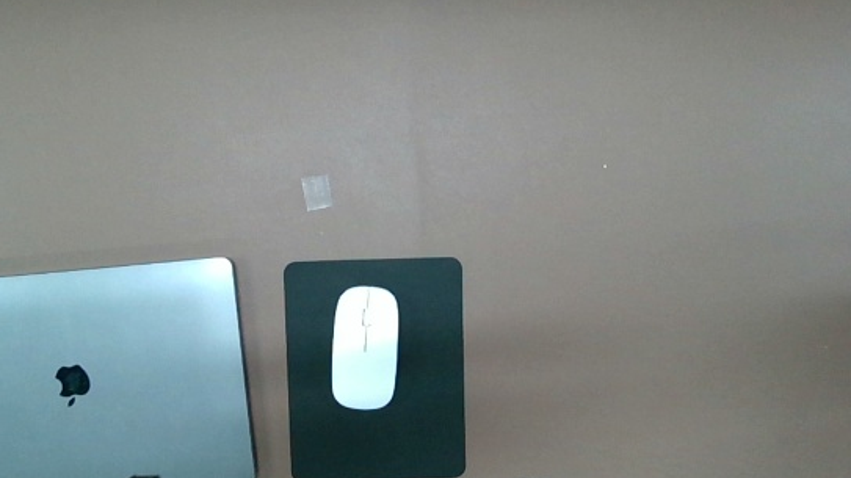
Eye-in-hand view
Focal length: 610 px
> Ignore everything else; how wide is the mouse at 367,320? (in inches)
2.2 in
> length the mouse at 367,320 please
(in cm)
11.1 cm
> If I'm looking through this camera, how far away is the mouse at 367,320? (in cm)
54.1 cm
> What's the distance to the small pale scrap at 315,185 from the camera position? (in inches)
21.7 in
